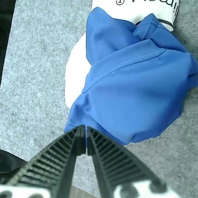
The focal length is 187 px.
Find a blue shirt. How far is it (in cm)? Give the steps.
Position in the image: (138, 81)
Opposite edges: (90, 69), (188, 89)
Span in pixels = √((188 − 90)² + (89 − 69)²) = 100 px
Actual span ≈ 10.4 cm
Depth = focal length × actual span ÷ span in pixels = 187 × 10.4 ÷ 100 = 19.4 cm
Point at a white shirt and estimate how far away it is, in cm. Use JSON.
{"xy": [75, 77], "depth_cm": 24.6}
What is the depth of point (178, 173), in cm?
26.3
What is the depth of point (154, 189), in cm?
7.4
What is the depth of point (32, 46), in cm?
37.4
